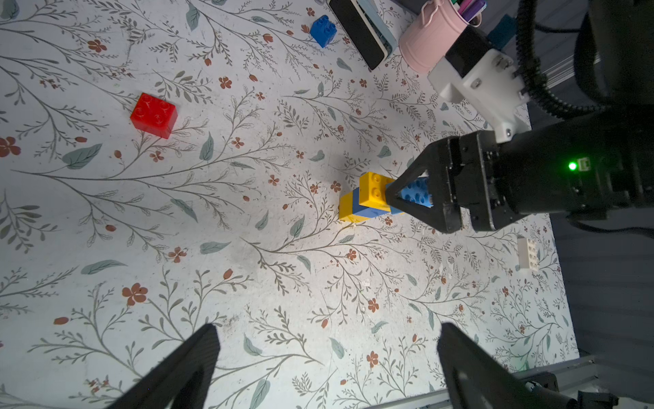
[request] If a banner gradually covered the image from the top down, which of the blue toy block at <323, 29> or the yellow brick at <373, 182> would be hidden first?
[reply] the blue toy block
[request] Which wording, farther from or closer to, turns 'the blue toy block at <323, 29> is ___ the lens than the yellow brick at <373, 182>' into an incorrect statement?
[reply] closer to
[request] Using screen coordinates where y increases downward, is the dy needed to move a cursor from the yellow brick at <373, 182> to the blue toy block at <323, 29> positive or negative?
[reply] negative
